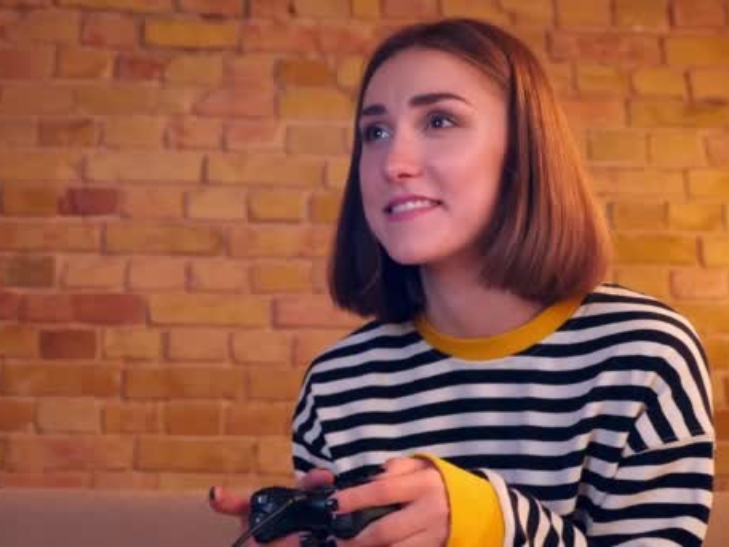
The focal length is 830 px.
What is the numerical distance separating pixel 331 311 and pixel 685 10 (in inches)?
42.8

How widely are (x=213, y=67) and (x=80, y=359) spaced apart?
71 centimetres

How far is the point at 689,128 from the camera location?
75.5 inches

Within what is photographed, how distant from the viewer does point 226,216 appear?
181 centimetres

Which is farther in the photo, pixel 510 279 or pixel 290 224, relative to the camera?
pixel 290 224

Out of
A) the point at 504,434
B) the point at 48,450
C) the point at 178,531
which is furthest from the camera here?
the point at 48,450

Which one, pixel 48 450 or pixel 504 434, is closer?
pixel 504 434

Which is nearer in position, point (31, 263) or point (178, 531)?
point (178, 531)

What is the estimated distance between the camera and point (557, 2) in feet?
6.34

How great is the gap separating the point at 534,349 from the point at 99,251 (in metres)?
1.16

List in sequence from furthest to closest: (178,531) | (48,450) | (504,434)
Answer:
(48,450) > (178,531) > (504,434)

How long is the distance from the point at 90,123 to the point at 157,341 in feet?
1.66

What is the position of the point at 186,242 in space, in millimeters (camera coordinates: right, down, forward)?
(-391, -68, 1797)

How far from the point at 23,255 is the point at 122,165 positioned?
287 mm

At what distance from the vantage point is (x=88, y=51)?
6.00ft

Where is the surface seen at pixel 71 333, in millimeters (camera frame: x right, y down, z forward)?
(-630, 129, 1752)

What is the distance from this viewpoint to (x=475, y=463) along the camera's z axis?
2.97 ft

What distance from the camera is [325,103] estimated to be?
1858 millimetres

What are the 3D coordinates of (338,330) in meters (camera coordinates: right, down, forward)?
(-0.06, 0.12, 1.80)

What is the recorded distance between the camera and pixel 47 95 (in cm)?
181

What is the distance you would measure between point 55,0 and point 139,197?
490 mm

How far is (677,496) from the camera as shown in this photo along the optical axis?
81 centimetres

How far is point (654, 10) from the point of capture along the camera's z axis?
1949mm
